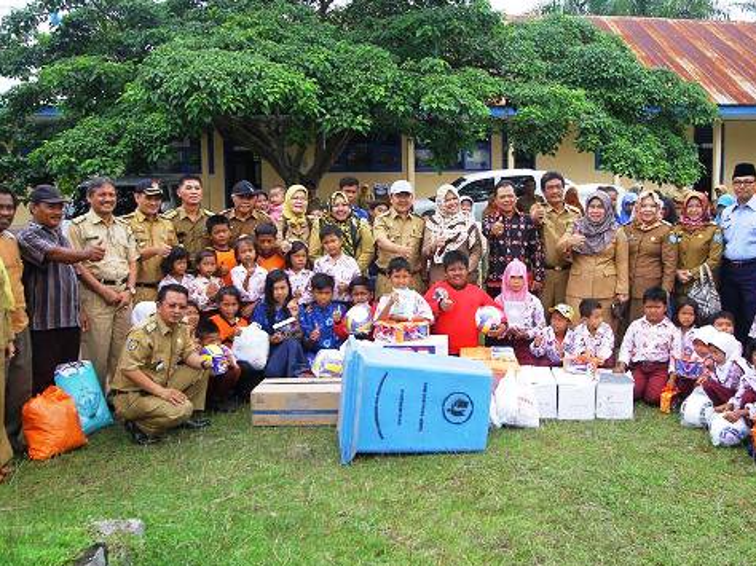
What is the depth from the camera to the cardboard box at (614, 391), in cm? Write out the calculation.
Edge pixels: (610, 370), (610, 420)
Real size across the line of sight ≈ 35.8 cm
Size in the image = 420 - 370 = 50 px
Focal length ≈ 840 px
Distance from the camera = focal length × real size / size in the image = 840 × 35.8 / 50 = 601.4 cm
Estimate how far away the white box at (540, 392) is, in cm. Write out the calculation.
Edge pixels: (531, 365), (555, 418)
Real size across the line of sight ≈ 42.0 cm
Size in the image = √((555 - 531)² + (418 - 365)²) = 58 px
Distance from the camera = focal length × real size / size in the image = 840 × 42.0 / 58 = 608.3 cm
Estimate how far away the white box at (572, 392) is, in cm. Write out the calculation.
Edge pixels: (577, 371), (577, 420)
Real size across the line of sight ≈ 35.4 cm
Size in the image = 420 - 371 = 49 px
Distance from the camera = focal length × real size / size in the image = 840 × 35.4 / 49 = 606.9 cm
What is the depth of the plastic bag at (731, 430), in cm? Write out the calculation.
Edge pixels: (707, 429), (749, 429)
Real size across the line of sight ≈ 26.7 cm
Size in the image = 749 - 707 = 42 px
Distance from the camera = focal length × real size / size in the image = 840 × 26.7 / 42 = 534.0 cm
